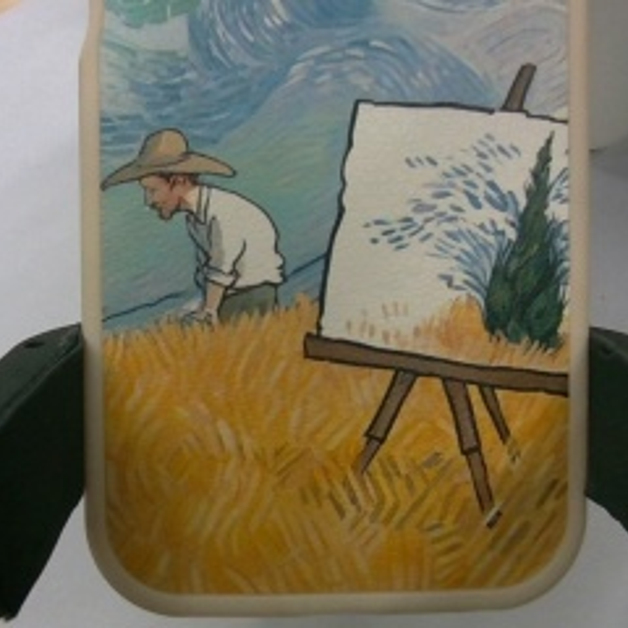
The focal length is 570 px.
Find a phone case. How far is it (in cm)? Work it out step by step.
Position in the image: (333, 145)
Opposite edges: (85, 307), (584, 307)
Size in the image = 584 - 85 = 499 px
Physical size: about 7.3 cm
Depth = focal length * physical size / size in the image = 570 * 7.3 / 499 = 8.3 cm
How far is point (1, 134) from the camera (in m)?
0.304
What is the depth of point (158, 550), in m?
0.083
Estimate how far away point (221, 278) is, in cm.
8.2
